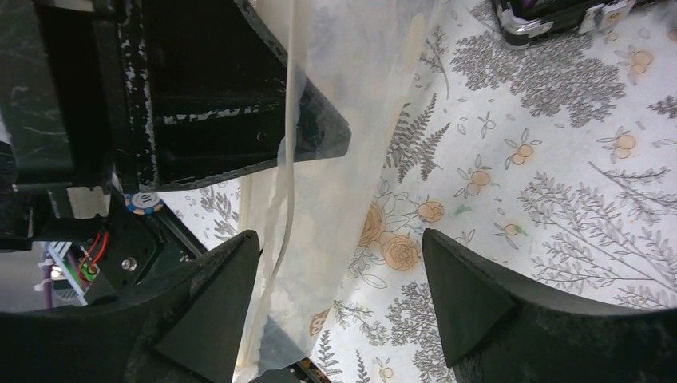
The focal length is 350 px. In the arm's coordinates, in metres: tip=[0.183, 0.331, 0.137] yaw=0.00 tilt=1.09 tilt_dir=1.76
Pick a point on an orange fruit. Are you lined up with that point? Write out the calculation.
Orange fruit: at (481, 179)
Spot straight below the gripper: (400, 247)
Error right in the picture ≈ 0.062 m
Error up in the picture ≈ 0.049 m
Picture right, in the arm's axes = (cos(yaw), sin(yaw)) = (cos(0.00), sin(0.00)) = (1.000, 0.000)
Picture up, in the arm's axes = (-sin(yaw), cos(yaw)) = (0.000, 1.000)
Move = error right × picture right + error up × picture up = 0.062 × (1.000, 0.000) + 0.049 × (0.000, 1.000) = (0.062, 0.049) m
Goal = tip + move = (0.183, 0.331) + (0.062, 0.049) = (0.245, 0.380) m
Distance to move = √(0.062² + 0.049²) = 0.079 m
Lined up (within 0.02 m)? 0.079 ≥ 0.02, so no
